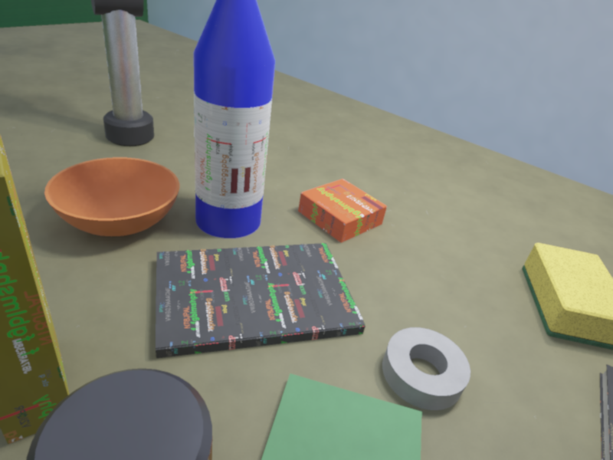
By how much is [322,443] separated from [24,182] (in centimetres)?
46.2

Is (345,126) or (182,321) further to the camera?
(345,126)

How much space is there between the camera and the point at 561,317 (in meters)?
0.41

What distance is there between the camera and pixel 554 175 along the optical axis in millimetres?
758

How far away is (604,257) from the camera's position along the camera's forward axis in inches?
22.20

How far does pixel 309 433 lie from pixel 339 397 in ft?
0.13

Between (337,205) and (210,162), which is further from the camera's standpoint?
(337,205)

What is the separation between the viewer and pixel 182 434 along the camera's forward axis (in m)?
0.19

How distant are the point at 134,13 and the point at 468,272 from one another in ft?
1.70

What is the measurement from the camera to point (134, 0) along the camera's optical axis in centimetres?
54.2

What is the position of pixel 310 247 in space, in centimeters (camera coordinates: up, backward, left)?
(-1.9, -47.9, -0.5)

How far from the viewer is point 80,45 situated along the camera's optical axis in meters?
1.01

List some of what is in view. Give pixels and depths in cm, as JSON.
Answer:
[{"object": "sponge", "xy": [572, 294], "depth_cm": 42.6}, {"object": "book", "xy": [250, 298], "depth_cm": 40.2}, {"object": "bowl", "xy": [113, 195], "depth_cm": 51.5}]

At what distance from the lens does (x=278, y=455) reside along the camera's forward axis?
0.29 m

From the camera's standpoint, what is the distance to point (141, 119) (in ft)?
2.09

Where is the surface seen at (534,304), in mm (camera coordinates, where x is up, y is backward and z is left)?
(-79, -467, -242)

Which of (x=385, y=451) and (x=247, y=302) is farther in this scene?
(x=247, y=302)

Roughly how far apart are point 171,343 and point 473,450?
243mm
